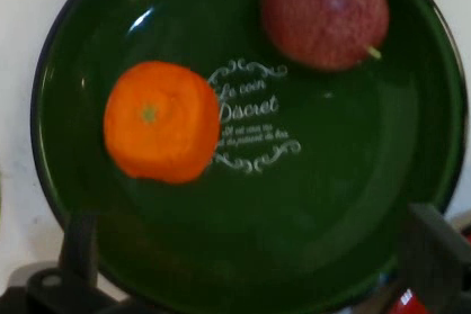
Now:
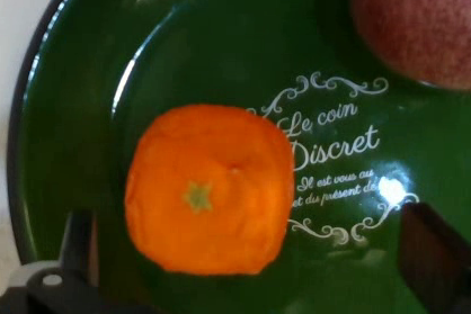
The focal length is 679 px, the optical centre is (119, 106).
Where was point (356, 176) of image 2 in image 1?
[261, 128]
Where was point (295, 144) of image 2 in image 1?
[224, 104]
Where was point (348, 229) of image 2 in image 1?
[252, 162]
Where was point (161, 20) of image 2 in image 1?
[144, 17]
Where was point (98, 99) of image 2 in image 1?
[96, 65]
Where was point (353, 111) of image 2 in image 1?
[263, 86]
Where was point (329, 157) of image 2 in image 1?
[245, 114]
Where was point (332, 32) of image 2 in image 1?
[255, 33]
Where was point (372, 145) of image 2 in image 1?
[273, 109]
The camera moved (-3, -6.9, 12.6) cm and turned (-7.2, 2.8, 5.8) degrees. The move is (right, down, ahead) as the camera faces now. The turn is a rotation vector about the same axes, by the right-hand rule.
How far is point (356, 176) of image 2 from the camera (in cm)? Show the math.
In image 1: (261, 128)
Lens distortion: small
Corrected for the turn = (261, 128) rotated by (7.2, -2.8, -5.8) degrees = (225, 30)
Disparity in y = 30 − 176 = -146 px
Pixels from centre = 30 − 106 = -76 px
Depth = (focal length × move down − pixels from centre × move ahead) ÷ disparity = (679 × (-6.9) − (-76) × 12.6) ÷ (-146) = (-4685.1 − (-957.6)) ÷ (-146) = -3727.5 ÷ (-146) = 25.5 cm
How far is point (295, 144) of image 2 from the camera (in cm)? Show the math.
In image 1: (224, 104)
Lens distortion: small
Corrected for the turn = (224, 104) rotated by (7.2, -2.8, -5.8) degrees = (186, 10)
Disparity in y = 10 − 144 = -134 px
Pixels from centre = 10 − 106 = -96 px
Depth = (focal length × move down − pixels from centre × move ahead) ÷ disparity = (679 × (-6.9) − (-96) × 12.6) ÷ (-134) = (-4685.1 − (-1209.6)) ÷ (-134) = -3475.5 ÷ (-134) = 25.9 cm
